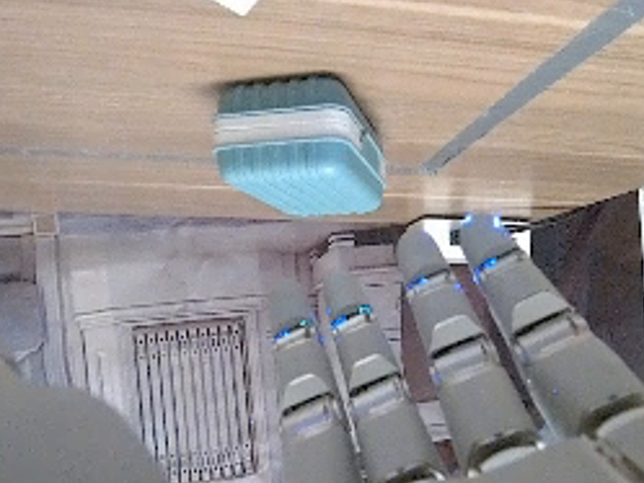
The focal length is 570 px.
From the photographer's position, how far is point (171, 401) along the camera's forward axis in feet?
2.323

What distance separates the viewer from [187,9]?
0.823 ft

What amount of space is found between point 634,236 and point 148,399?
2.222 ft

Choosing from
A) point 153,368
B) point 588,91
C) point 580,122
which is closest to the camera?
point 588,91

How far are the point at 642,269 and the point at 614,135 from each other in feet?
1.523

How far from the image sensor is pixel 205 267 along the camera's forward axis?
0.743 metres

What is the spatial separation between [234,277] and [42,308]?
0.760 ft

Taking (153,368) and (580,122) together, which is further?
(153,368)

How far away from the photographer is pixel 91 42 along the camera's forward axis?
280 millimetres

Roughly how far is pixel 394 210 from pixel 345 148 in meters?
0.390

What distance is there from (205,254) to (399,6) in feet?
1.772

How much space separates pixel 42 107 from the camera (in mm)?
362

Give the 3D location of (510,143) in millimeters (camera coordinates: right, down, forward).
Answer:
(136, -62, 427)

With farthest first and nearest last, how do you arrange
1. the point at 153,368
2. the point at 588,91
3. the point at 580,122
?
the point at 153,368
the point at 580,122
the point at 588,91

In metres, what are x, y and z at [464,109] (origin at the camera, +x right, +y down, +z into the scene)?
(0.086, -0.070, 0.360)

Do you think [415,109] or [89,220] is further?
[89,220]

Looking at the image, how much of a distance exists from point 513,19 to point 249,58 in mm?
121

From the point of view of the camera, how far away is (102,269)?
71.5cm

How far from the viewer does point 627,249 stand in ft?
2.615

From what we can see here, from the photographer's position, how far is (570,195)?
0.600m

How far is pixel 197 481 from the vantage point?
27.41 inches

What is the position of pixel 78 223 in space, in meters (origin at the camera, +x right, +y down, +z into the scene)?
(-0.297, -0.016, 0.718)
